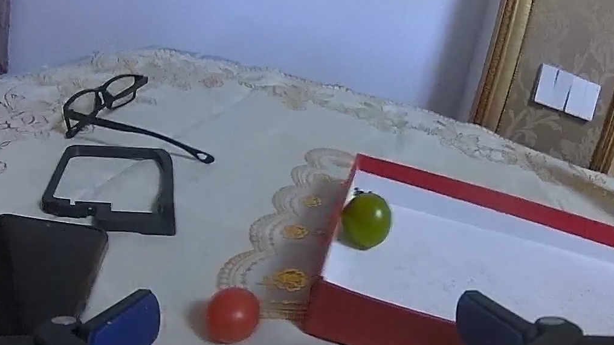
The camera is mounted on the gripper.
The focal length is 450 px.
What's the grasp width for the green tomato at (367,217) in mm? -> 33 millimeters.
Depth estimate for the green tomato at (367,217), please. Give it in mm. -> 288 millimeters.
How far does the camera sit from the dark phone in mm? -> 192 millimeters.
